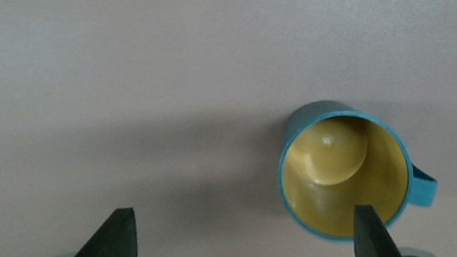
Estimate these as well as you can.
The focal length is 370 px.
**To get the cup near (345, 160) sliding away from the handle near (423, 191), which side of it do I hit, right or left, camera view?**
Right

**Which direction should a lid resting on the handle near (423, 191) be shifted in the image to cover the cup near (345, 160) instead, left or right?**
Left

